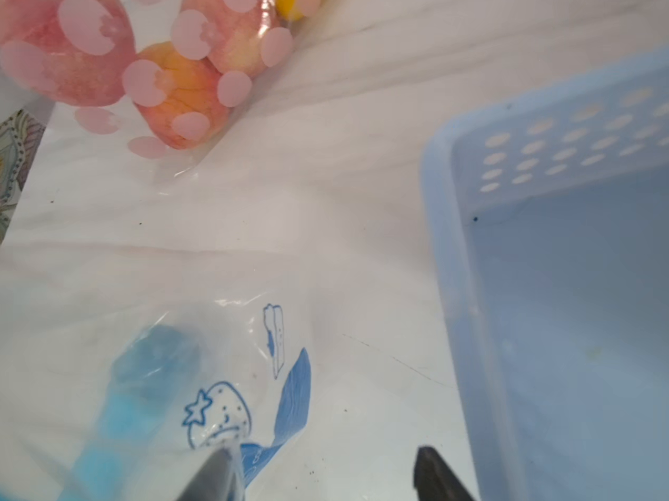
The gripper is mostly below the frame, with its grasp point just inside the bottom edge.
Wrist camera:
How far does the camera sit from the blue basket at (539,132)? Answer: 128 millimetres.
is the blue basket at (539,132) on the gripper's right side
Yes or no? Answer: Yes.
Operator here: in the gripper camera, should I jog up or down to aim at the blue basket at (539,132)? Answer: Up.
